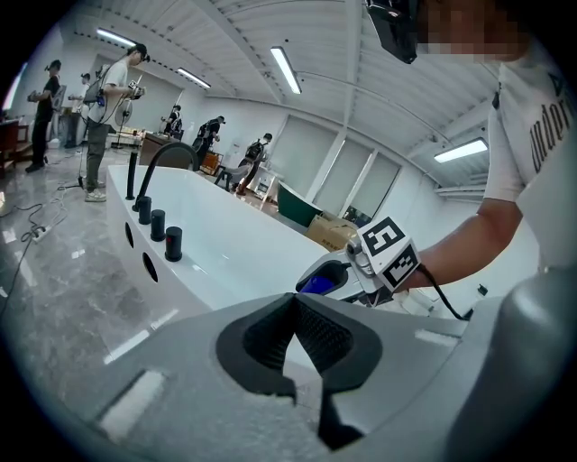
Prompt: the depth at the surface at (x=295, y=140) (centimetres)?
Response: 352.2

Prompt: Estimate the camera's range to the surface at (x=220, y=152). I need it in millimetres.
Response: 3911

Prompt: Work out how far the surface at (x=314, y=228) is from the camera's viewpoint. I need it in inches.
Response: 89.3

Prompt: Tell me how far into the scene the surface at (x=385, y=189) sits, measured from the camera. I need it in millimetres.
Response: 3177

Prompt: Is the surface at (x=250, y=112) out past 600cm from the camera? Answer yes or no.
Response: No

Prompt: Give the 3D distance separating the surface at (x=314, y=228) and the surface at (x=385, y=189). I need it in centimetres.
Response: 258.0

